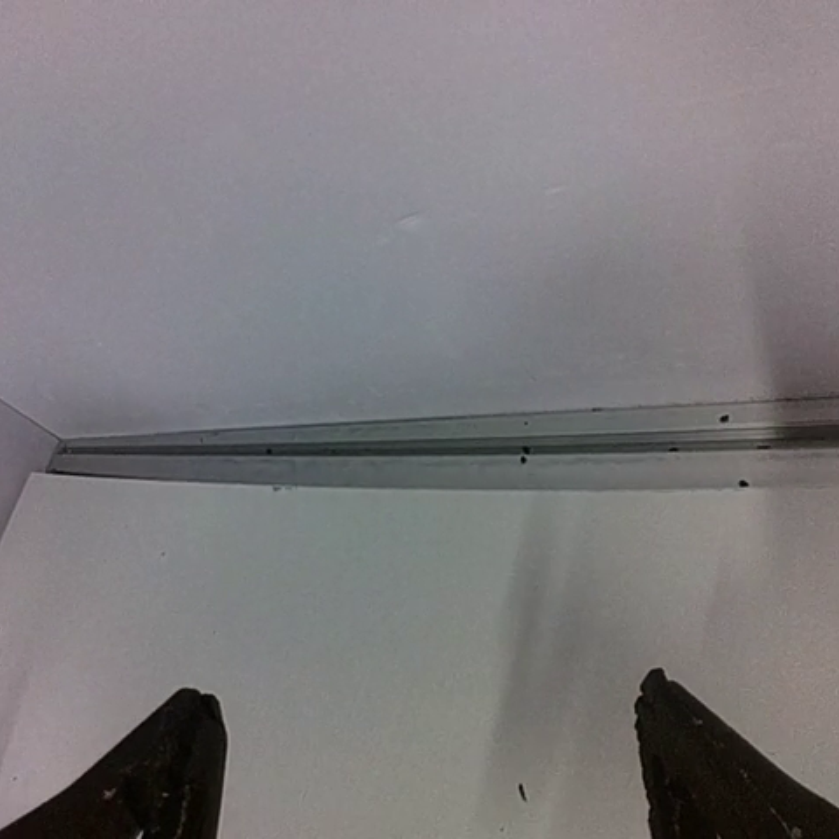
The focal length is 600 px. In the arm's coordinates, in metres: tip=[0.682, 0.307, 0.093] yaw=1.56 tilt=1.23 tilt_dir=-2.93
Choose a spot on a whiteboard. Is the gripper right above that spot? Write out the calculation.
Whiteboard: at (415, 654)
Spot straight below the gripper: (590, 762)
Gap right in the picture: about -0.058 m
Gap up in the picture: about 0.045 m
Picture right, in the arm's axes = (cos(yaw), sin(yaw)) = (cos(1.56), sin(1.56)) = (0.011, 1.000)
Picture up, in the arm's axes = (-sin(yaw), cos(yaw)) = (-1.000, 0.011)
Move = gap right * picture right + gap up * picture up = -0.058 * (0.011, 1.000) + 0.045 * (-1.000, 0.011) = (-0.046, -0.058) m
Goal = tip + move = (0.682, 0.307) + (-0.046, -0.058) = (0.636, 0.249) m
Distance to move = sqrt((-0.046)^2 + (-0.058)^2) = 0.074 m
Lined up (within 0.02 m)? 0.074 >= 0.02, so no
